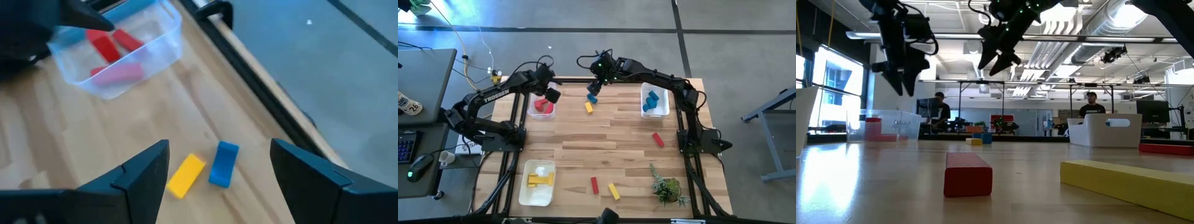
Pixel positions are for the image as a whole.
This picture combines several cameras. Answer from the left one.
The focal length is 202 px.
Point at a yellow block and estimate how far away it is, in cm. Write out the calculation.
Location: (185, 176)
Edge pixels: (177, 170), (194, 181)
Size in the image = √((194 - 177)² + (181 - 170)²) = 20 px
Real size ≈ 3.0 cm
Distance from the camera = focal length · real size / size in the image = 202 · 3.0 / 20 = 30.3 cm
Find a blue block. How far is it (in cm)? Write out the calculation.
Location: (223, 164)
Edge pixels: (218, 185), (229, 143)
Size in the image = √((229 - 218)² + (185 - 143)²) = 43 px
Real size ≈ 6.2 cm
Distance from the camera = focal length · real size / size in the image = 202 · 6.2 / 43 = 29.1 cm
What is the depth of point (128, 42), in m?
0.391
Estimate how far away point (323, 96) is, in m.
1.278
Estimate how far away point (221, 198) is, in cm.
29.7
